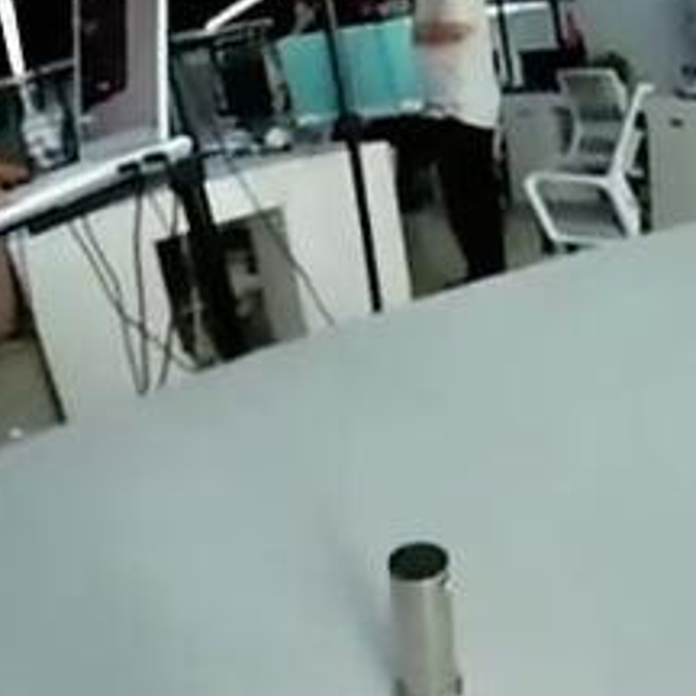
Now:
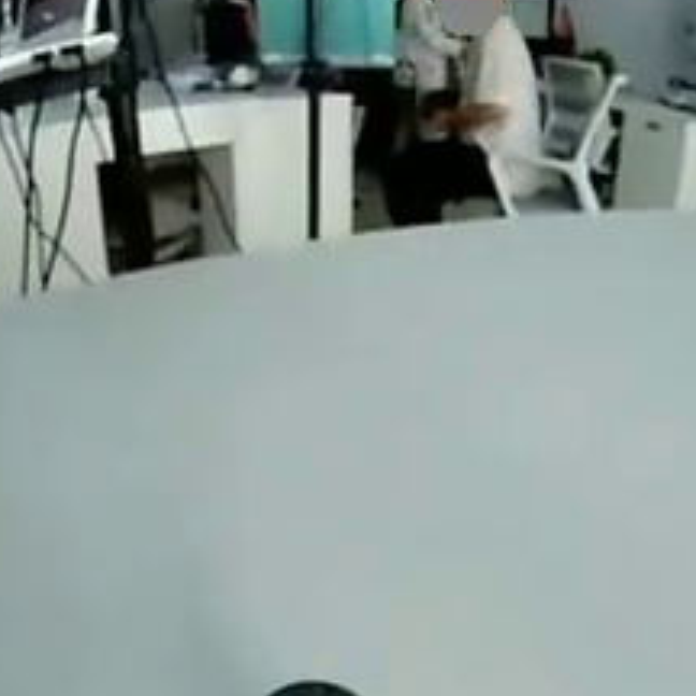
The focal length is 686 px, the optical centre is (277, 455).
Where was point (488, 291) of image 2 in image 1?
[566, 336]
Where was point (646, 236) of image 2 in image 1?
[693, 253]
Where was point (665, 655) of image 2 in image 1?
out of view
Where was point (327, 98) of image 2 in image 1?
[365, 149]
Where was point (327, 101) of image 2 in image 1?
[365, 152]
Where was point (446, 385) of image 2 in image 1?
[550, 431]
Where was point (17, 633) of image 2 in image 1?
[246, 689]
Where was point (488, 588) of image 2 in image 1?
[618, 597]
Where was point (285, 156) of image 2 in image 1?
[334, 210]
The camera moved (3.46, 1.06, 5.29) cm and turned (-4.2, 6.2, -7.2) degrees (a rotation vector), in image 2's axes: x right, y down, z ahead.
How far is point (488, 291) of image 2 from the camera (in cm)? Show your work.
Same point in image 1: (566, 336)
Lens distortion: too large to triangulate
Estimated depth ≈ 44.7 cm
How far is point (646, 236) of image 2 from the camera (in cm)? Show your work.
Same point in image 1: (693, 253)
Lens distortion: too large to triangulate
Estimated depth ≈ 59.4 cm
